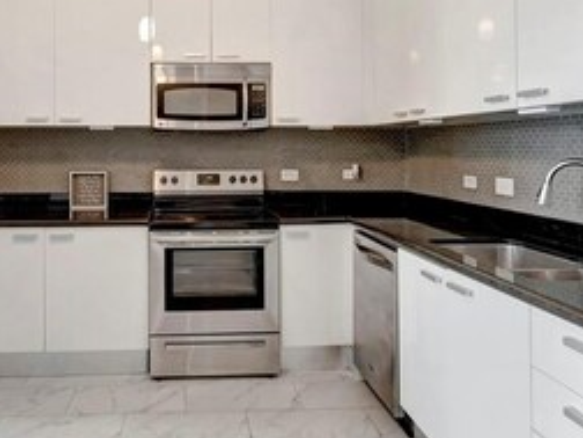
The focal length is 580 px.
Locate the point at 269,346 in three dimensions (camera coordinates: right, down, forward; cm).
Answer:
(-16, 70, 338)

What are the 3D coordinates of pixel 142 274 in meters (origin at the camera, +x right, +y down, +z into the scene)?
(-0.87, 0.30, 3.28)

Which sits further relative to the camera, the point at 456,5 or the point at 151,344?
the point at 151,344

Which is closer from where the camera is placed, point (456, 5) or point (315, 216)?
point (456, 5)

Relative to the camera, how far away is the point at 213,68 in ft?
11.3

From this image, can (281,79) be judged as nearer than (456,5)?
No

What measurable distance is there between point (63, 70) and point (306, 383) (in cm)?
229

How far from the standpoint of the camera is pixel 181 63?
3401 millimetres

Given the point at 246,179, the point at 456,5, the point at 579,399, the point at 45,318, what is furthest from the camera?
the point at 246,179

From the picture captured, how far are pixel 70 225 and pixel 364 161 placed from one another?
1981mm

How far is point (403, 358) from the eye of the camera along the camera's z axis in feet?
8.91

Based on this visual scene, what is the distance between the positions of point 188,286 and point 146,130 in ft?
3.67

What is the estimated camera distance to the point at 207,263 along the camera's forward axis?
3.31m

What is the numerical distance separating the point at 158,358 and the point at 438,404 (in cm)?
157

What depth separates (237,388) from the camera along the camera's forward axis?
326 cm

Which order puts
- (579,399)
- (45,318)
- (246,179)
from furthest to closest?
(246,179), (45,318), (579,399)

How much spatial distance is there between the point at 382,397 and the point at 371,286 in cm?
53

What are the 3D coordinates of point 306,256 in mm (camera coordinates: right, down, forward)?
(56, 194, 3443)

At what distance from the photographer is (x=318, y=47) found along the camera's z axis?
3570mm

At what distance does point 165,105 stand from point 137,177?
61 cm

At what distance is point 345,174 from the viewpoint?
4.00 m

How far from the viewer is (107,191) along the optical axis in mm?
3594

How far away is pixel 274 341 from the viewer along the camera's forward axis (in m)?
3.39
